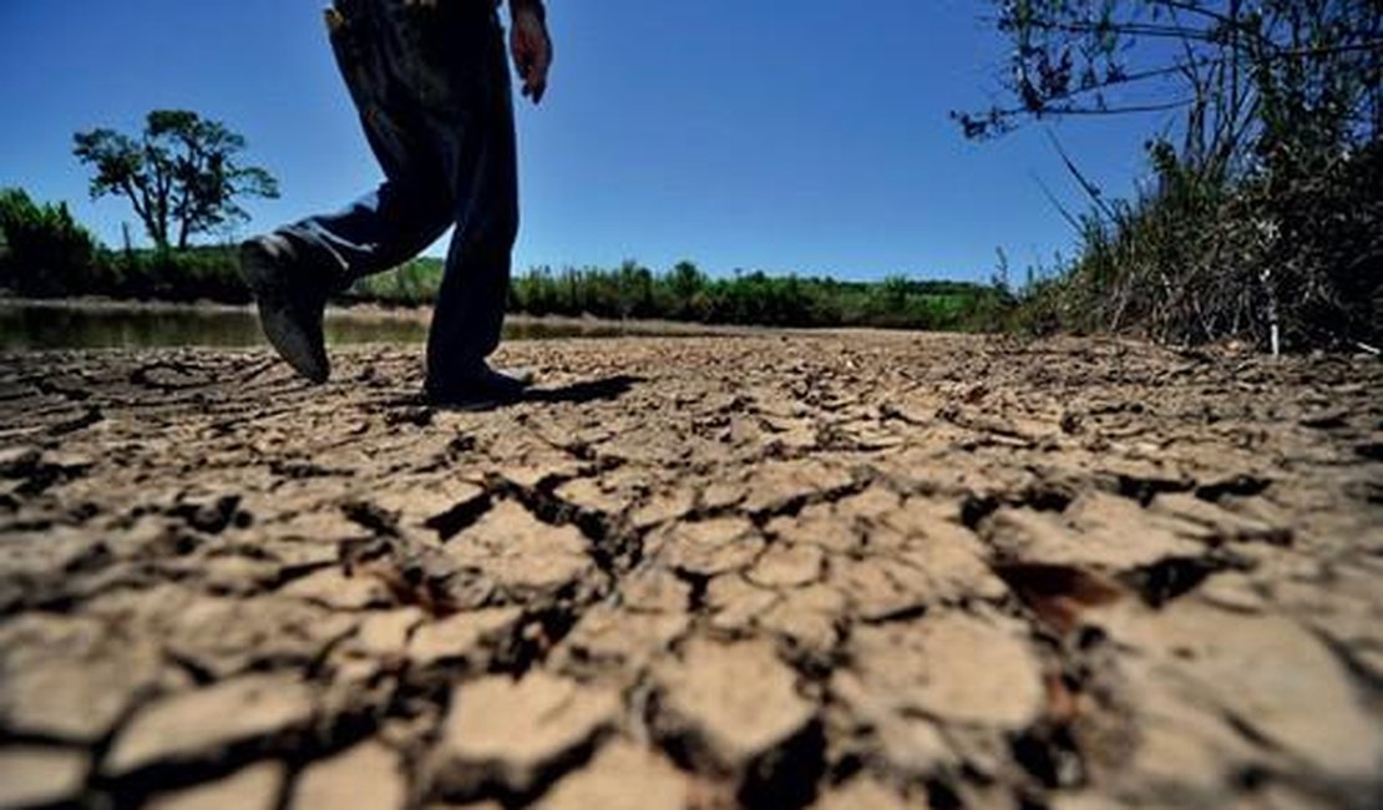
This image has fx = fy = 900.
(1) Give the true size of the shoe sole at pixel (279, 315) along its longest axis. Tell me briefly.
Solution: I make the shoe sole at pixel (279, 315) about 0.32 meters.
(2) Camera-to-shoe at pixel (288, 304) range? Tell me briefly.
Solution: I'd estimate 1.83 meters.
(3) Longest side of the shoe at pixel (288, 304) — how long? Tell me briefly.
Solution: It's about 0.32 meters long.
